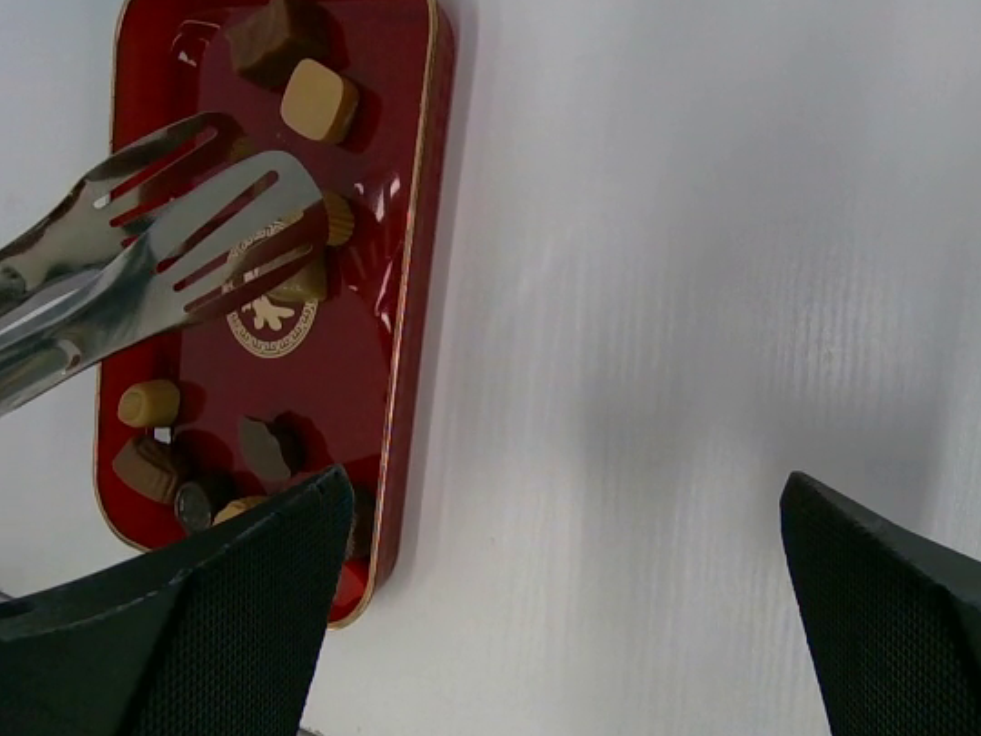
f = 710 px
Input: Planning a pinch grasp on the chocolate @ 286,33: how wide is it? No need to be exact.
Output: 1 in
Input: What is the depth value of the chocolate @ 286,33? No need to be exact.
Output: 10 in
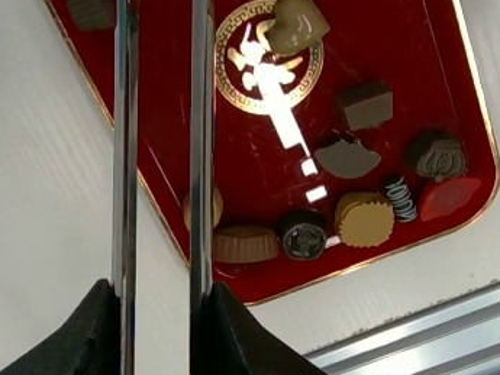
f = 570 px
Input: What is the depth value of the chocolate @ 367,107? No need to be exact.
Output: 11 in
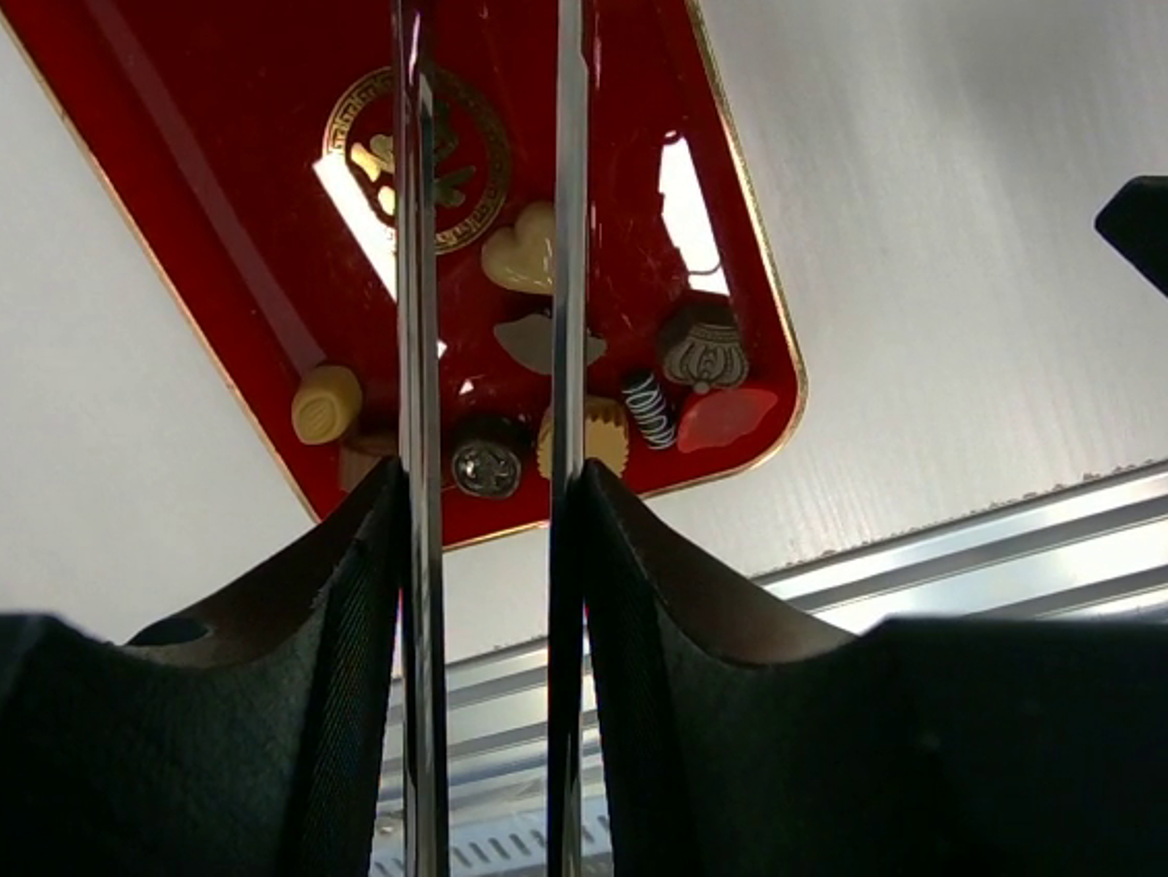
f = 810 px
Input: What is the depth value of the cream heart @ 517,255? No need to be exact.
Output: 9 in
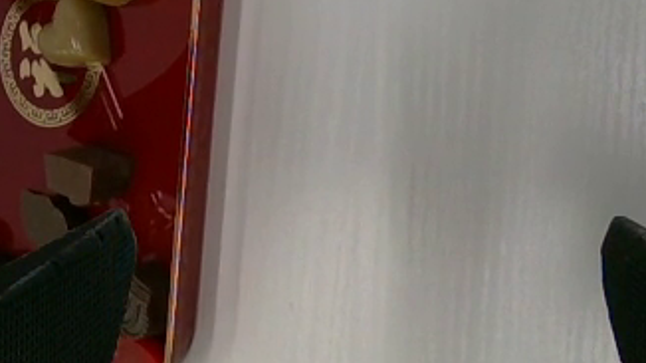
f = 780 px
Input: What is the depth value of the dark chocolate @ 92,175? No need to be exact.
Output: 10 in
